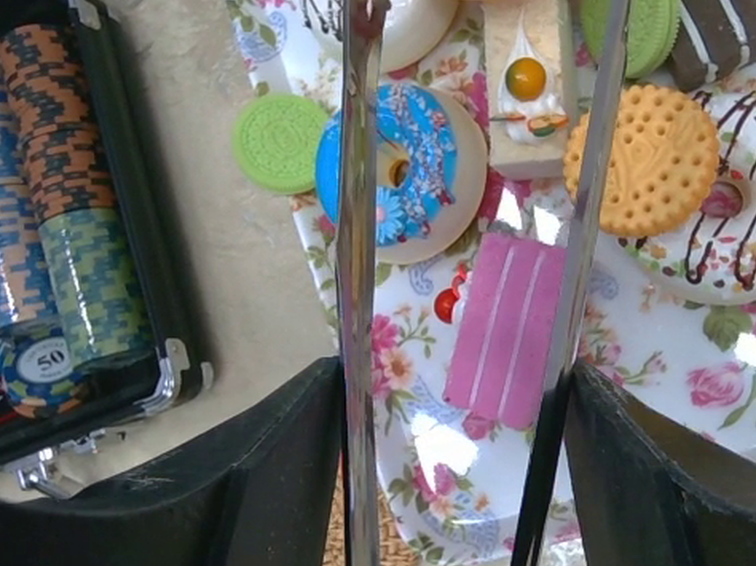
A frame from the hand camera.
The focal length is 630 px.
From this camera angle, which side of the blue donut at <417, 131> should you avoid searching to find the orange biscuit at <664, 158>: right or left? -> Left
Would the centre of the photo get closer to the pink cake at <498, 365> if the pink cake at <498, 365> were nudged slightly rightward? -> No
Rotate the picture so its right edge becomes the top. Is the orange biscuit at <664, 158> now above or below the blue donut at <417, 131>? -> Above
